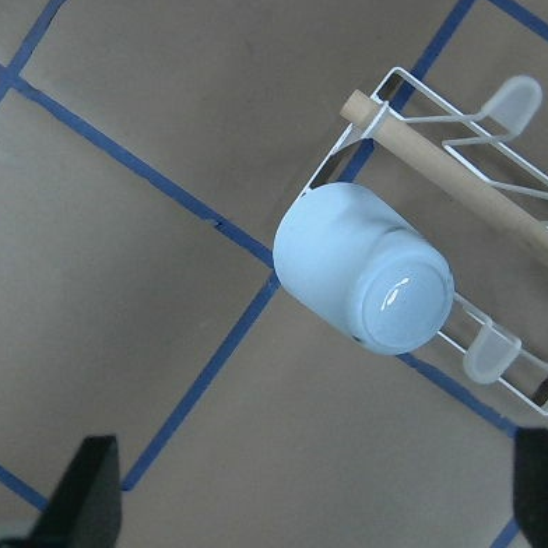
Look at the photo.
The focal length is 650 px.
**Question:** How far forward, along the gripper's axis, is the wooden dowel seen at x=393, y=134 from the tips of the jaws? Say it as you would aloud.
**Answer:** Thirteen centimetres

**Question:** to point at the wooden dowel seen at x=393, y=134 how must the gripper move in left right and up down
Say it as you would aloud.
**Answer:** Four centimetres right, then eight centimetres up

